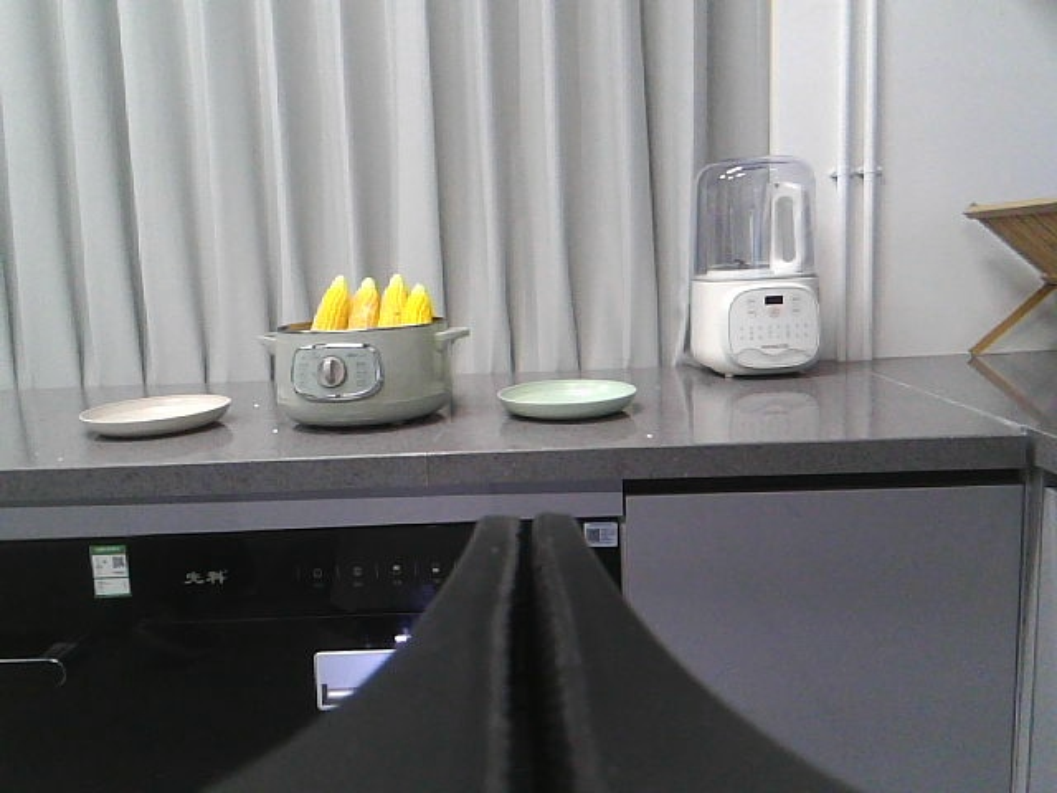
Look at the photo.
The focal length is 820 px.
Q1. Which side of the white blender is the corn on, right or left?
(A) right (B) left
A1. B

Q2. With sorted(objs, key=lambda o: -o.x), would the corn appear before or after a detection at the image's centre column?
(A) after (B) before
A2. A

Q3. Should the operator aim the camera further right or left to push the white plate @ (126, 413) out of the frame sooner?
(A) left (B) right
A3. B

